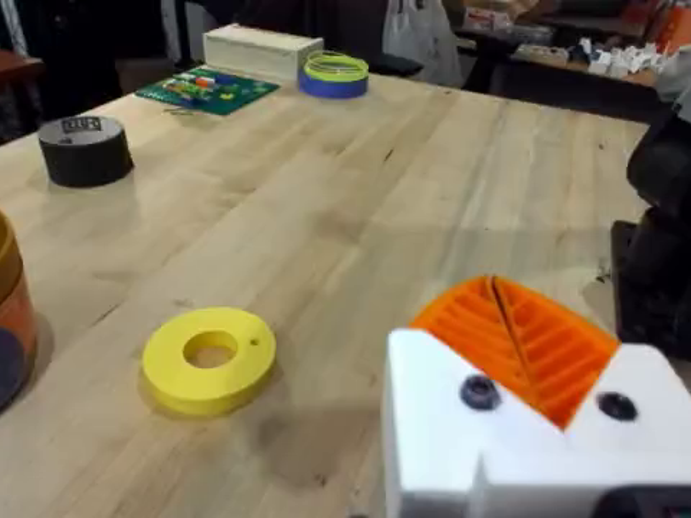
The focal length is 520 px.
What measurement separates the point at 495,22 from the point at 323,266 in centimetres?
157.9

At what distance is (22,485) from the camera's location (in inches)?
11.75

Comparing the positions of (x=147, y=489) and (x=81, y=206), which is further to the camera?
(x=81, y=206)

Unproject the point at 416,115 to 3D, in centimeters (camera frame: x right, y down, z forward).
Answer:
(11.2, -22.4, 81.9)

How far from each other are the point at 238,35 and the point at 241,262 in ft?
2.11

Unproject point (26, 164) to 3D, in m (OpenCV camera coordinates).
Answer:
(-0.365, -0.108, 0.615)

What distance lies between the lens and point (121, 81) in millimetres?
2561

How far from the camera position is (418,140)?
0.74 meters

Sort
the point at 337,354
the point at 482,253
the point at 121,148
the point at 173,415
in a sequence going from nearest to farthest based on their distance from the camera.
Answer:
the point at 173,415
the point at 337,354
the point at 482,253
the point at 121,148

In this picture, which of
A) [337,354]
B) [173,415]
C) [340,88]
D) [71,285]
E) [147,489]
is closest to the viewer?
[147,489]

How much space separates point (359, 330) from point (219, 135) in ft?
1.35

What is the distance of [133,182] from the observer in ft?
1.95

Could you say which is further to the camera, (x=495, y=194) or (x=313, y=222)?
(x=495, y=194)

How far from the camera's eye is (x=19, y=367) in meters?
0.34

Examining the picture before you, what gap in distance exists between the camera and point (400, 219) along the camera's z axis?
55.9 cm

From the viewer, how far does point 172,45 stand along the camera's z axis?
109.04 inches

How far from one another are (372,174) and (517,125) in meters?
0.31

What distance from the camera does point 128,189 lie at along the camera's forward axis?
0.58m

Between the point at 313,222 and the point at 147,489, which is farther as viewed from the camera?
the point at 313,222

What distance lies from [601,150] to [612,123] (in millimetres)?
142

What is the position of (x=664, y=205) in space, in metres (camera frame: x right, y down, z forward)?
(0.237, -0.040, 0.382)

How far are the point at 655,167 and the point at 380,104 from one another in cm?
53.2

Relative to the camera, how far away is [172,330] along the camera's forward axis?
0.38m
